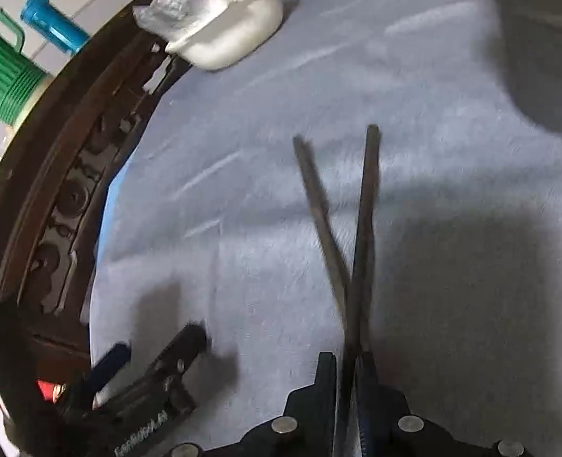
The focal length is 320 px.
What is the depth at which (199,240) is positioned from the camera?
0.247 m

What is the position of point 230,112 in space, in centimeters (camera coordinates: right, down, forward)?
(-5.8, -12.5, 33.0)

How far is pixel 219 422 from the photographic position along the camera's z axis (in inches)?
6.49

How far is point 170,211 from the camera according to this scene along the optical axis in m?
0.303

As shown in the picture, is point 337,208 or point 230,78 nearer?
point 337,208

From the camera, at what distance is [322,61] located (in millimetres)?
277

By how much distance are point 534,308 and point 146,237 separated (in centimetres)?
32.1

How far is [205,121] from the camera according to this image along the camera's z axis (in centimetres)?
35.7

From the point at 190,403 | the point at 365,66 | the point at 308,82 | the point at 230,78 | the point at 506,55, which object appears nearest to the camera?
the point at 190,403

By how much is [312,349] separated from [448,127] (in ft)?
0.474

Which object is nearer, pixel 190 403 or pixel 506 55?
pixel 190 403

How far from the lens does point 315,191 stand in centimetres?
19.7

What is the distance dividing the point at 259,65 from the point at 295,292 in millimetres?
300

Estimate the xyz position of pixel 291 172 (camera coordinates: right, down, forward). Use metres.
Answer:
(0.006, -0.038, 0.218)

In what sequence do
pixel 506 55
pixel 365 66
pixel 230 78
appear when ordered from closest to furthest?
pixel 506 55
pixel 365 66
pixel 230 78

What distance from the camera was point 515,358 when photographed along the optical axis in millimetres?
93

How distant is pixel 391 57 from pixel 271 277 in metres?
0.193

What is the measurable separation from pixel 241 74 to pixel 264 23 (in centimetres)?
8.8

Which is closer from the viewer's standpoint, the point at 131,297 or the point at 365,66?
the point at 365,66

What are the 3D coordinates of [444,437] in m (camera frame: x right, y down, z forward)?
(0.038, 0.050, 0.059)

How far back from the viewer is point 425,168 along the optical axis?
6.23 inches

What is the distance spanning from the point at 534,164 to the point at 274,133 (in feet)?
0.625

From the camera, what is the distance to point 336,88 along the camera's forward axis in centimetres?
23.9
